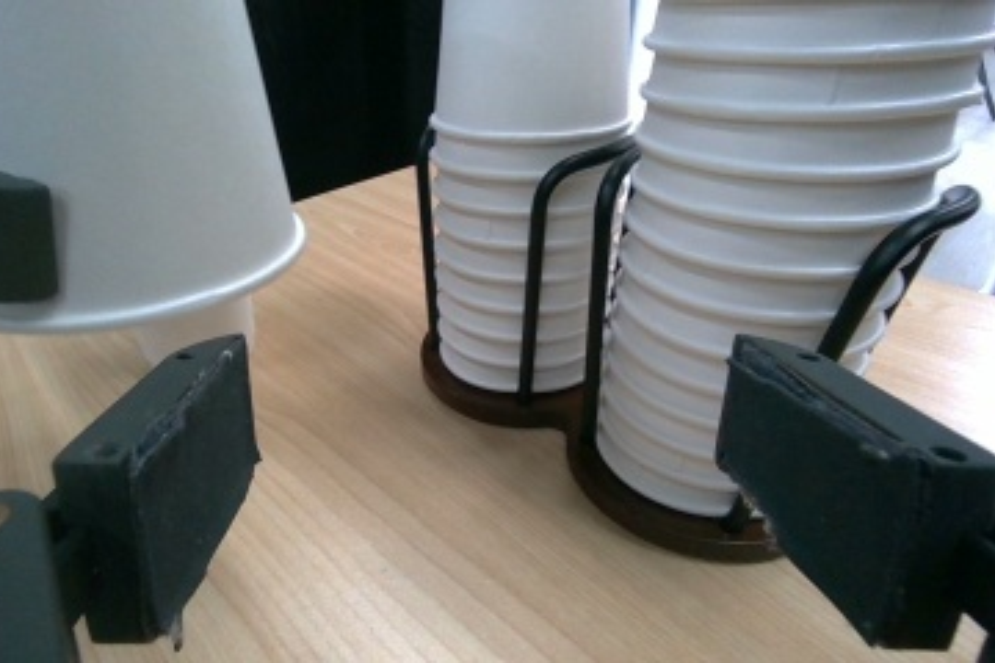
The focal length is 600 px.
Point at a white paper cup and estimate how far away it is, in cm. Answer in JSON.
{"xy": [534, 53], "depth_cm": 21.8}
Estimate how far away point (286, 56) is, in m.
1.231
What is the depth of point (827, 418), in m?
0.073
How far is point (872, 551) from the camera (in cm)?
6.7
